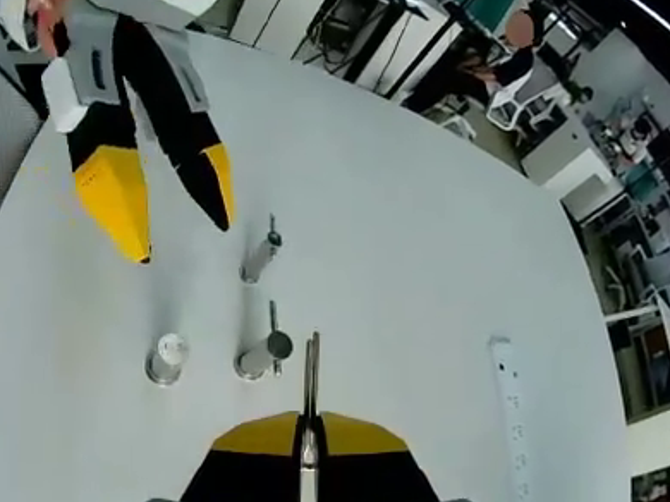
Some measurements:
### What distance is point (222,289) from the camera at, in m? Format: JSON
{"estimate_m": 0.297}

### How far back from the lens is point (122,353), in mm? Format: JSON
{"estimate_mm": 228}

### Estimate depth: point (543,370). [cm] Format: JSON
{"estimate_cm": 49.7}

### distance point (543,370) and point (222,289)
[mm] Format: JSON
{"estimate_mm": 505}

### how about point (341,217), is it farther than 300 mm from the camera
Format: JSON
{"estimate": true}

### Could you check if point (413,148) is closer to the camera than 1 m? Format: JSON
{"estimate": true}

